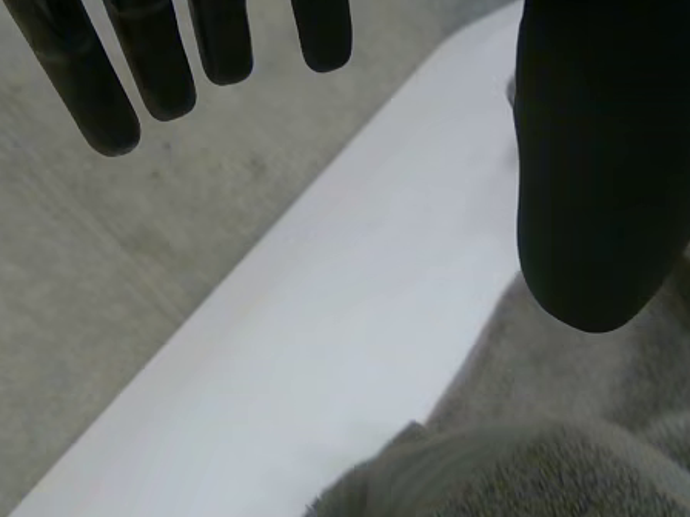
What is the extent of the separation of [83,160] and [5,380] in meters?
0.249

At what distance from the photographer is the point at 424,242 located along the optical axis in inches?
18.98

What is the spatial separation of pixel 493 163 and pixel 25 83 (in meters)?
0.501

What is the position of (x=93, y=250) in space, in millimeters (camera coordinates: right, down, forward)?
(-283, -10, 668)

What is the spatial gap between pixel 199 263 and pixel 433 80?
407 mm

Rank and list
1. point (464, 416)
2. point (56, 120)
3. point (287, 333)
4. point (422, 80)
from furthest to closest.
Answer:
point (422, 80)
point (56, 120)
point (287, 333)
point (464, 416)

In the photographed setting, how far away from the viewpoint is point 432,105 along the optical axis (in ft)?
2.449

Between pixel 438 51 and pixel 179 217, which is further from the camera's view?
pixel 438 51

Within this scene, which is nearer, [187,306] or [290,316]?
[290,316]

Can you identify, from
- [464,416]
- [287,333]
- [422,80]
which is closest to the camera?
[464,416]

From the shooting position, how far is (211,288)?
0.745m

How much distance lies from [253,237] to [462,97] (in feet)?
1.028

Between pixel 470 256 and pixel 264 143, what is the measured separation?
1.488 ft

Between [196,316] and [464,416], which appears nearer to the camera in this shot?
[464,416]

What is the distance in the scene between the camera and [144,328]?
69.6 cm

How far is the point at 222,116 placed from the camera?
2.519 ft

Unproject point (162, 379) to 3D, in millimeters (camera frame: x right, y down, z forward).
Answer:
(-187, 124, 618)

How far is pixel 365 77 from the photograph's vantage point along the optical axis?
910mm

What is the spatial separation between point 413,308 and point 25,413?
0.448 m

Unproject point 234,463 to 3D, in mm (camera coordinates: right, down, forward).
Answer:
(-75, 139, 413)

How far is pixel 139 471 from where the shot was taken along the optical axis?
19.43 inches

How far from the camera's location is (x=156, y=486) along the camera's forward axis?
45.5cm

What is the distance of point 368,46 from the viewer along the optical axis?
3.013 feet
